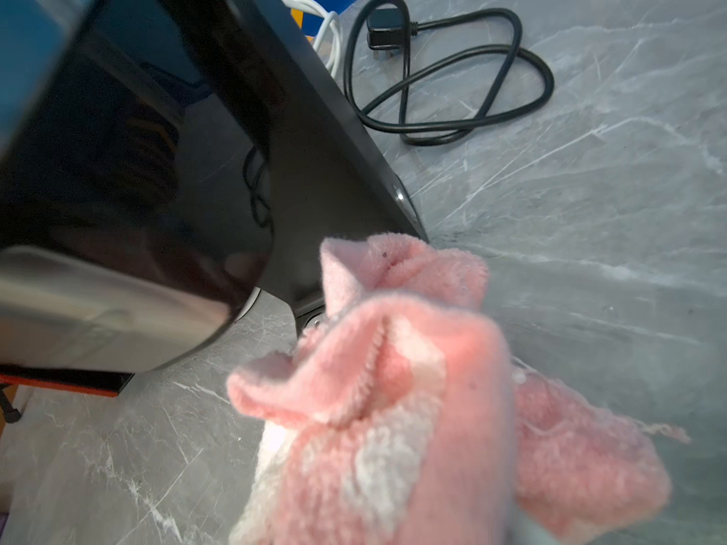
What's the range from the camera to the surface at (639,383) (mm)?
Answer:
About 159mm from the camera.
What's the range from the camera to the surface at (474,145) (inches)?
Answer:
About 10.3in from the camera.
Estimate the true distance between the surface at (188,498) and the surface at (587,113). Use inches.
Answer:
Roughly 17.5in in a straight line.
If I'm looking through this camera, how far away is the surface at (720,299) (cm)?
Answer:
Roughly 15.5cm from the viewpoint.
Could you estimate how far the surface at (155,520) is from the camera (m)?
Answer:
It's roughly 0.290m from the lens.
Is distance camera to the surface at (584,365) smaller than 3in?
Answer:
no
